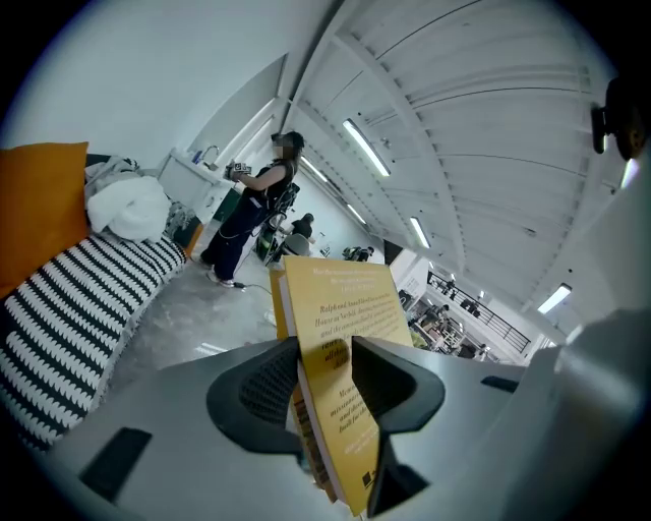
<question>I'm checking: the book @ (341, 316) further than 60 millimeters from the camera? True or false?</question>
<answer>true</answer>
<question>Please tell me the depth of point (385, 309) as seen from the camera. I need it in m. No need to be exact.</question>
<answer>It's 0.14 meters away.</answer>
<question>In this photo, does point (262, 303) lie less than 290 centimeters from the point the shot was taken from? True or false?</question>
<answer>true</answer>
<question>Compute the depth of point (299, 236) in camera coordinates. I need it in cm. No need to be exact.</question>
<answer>About 221 centimeters.</answer>
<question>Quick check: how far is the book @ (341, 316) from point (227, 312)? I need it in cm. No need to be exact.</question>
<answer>I'd say 130 centimeters.</answer>
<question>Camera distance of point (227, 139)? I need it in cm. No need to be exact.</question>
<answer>175 centimeters or so.</answer>
